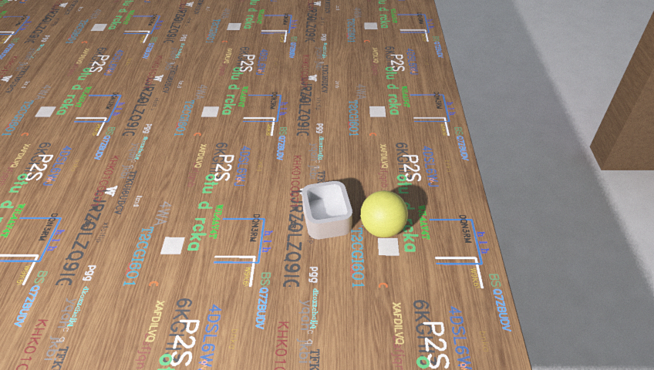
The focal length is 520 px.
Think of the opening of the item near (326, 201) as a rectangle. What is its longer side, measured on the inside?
roughly 6.3 centimeters
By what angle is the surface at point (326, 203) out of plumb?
roughly 90°
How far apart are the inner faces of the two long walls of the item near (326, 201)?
roughly 5.1 centimeters
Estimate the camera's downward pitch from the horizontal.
roughly 46°
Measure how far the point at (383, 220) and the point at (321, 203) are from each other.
roughly 12.1 centimeters
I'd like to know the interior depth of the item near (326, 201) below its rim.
roughly 2.8 centimeters
